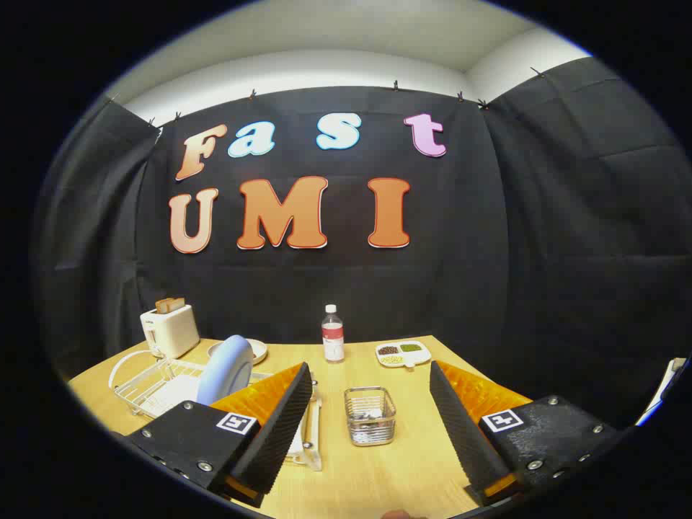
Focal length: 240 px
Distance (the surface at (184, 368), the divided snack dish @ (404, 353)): 64.6 cm
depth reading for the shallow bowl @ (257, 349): 66.7 cm
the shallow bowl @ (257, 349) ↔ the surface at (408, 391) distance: 48.6 cm
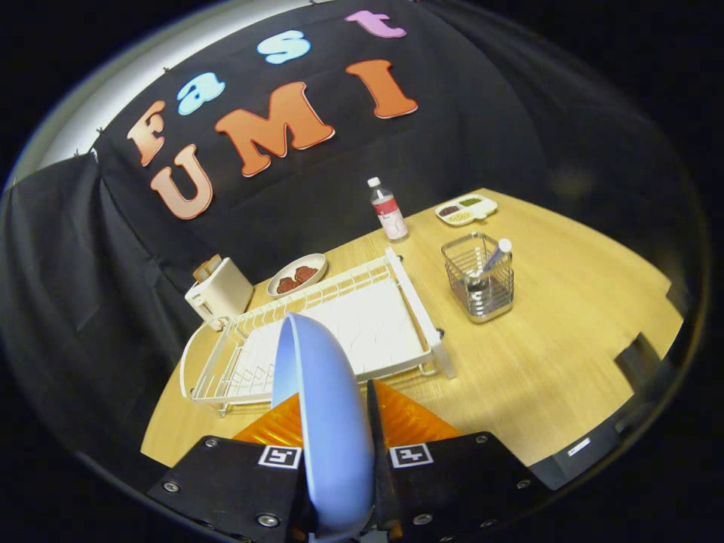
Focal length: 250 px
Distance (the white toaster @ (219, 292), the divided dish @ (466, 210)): 73.8 cm
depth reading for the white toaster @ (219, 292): 58.1 cm
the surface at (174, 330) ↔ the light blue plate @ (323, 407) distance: 107.8 cm
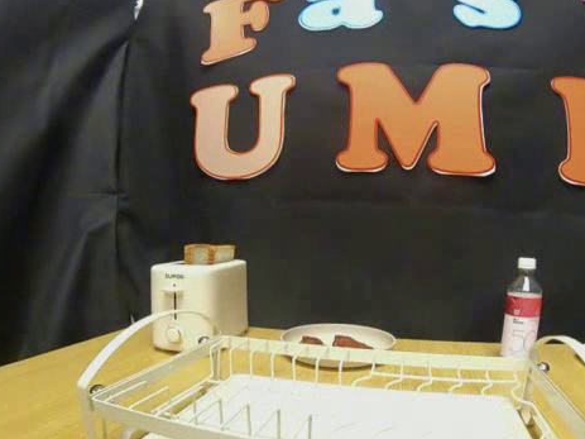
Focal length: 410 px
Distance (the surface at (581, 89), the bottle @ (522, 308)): 64.3 cm
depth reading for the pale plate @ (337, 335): 72.4 cm
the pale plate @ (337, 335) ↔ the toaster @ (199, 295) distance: 27.5 cm
